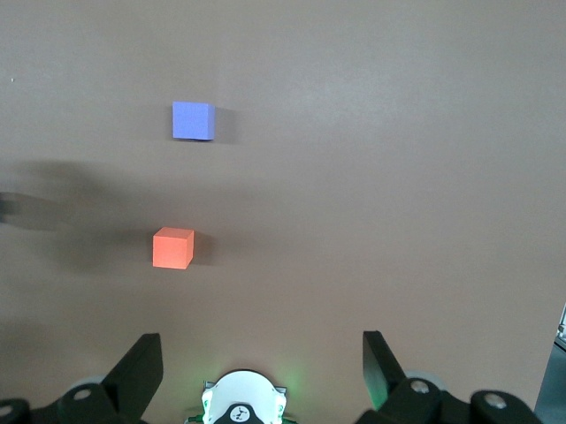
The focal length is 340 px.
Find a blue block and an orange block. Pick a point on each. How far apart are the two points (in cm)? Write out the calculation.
Blue block: pixel (193, 118), depth ≈ 57.2 cm
Orange block: pixel (173, 243), depth ≈ 62.6 cm
Offset across the image ≈ 21.9 cm
Depth offset = 62.6 - 57.2 = 5.4 cm
Distance = sqrt(offset across the image^2 + depth offset^2) = sqrt(21.9^2 + 5.4^2) = 22.6 cm
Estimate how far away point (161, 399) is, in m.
0.774
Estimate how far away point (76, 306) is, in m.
0.719
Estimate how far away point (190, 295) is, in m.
0.714
